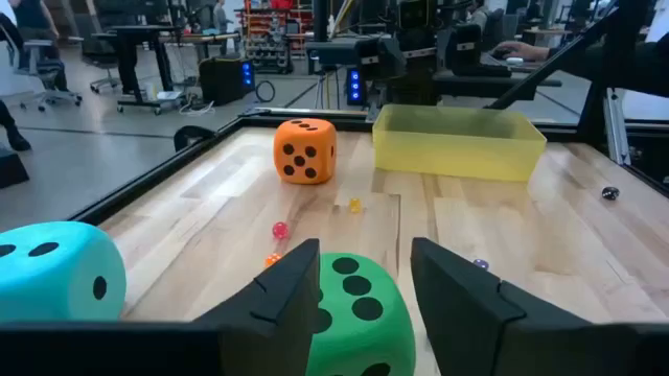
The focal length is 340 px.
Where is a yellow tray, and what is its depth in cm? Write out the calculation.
Position in the image: (470, 142)
Edge pixels: (373, 136), (543, 148)
Apparent size = √((543 - 373)² + (148 - 136)²) = 170 px
Actual size ≈ 24.5 cm
Depth = focal length × actual size / apparent size = 340 × 24.5 / 170 = 49.0 cm
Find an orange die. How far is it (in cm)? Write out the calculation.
Position in the image: (305, 137)
Edge pixels: (305, 119), (305, 183)
Apparent size = 183 - 119 = 64 px
Actual size ≈ 9.6 cm
Depth = focal length × actual size / apparent size = 340 × 9.6 / 64 = 51.0 cm
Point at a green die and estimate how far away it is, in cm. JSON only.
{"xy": [363, 346], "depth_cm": 17.0}
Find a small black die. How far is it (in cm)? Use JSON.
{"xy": [612, 192], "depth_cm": 45.8}
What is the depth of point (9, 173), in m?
2.484
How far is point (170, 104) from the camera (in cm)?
436.0
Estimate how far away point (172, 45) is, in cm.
489.0
